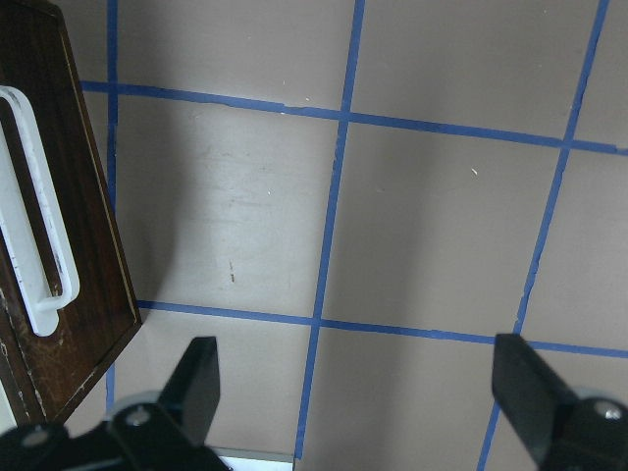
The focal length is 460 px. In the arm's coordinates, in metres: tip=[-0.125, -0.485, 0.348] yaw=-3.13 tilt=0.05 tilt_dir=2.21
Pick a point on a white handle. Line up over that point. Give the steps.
White handle: at (42, 304)
Spot straight below the gripper: (329, 190)
Gap right in the image ≈ -0.216 m
Gap up in the image ≈ -0.053 m
Image right, in the arm's axes = (cos(yaw), sin(yaw)) = (cos(-3.13), sin(-3.13)) = (-1.000, -0.012)
Image up, in the arm's axes = (-sin(yaw), cos(yaw)) = (0.012, -1.000)
Move = gap right × image right + gap up × image up = -0.216 × (-1.000, -0.012) + (-0.053) × (0.012, -1.000) = (0.215, 0.056) m
New position = tip + move = (-0.125, -0.485) + (0.215, 0.056) = (0.090, -0.429) m
Length of the move = √(0.215² + 0.056²) = 0.222 m
Lined up already (within 0.02 m)? 0.222 ≥ 0.02, so no
